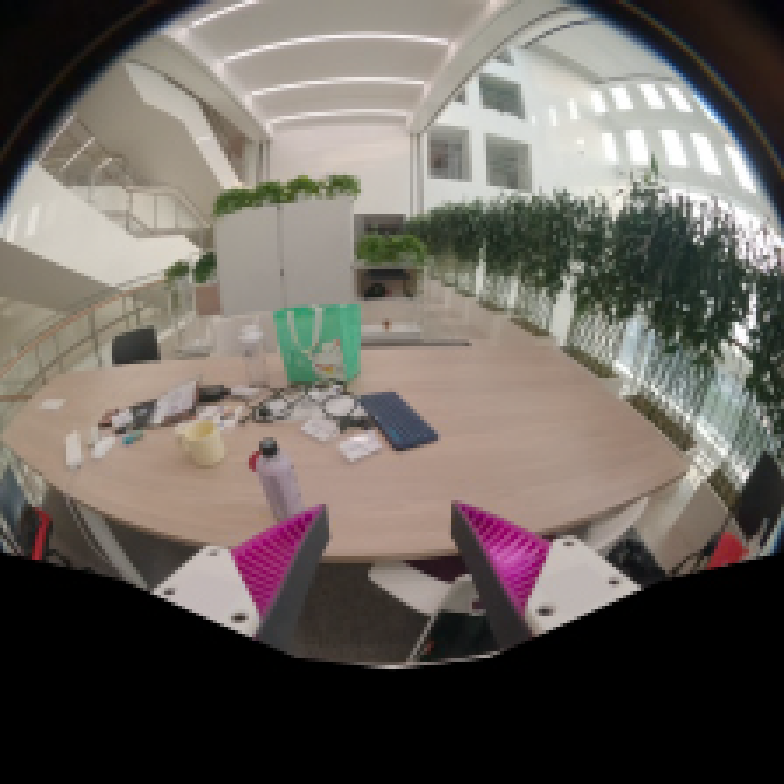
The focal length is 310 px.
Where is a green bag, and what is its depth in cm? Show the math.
Pixel: (316, 344)
Edge pixels: (283, 346), (360, 341)
Size in pixels = √((360 − 283)² + (346 − 341)²) = 77 px
Real size ≈ 26.4 cm
Distance = focal length × real size / size in pixels = 310 × 26.4 / 77 = 106.3 cm
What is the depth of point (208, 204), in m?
4.332
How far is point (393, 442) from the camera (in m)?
0.745
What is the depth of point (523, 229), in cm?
277.9
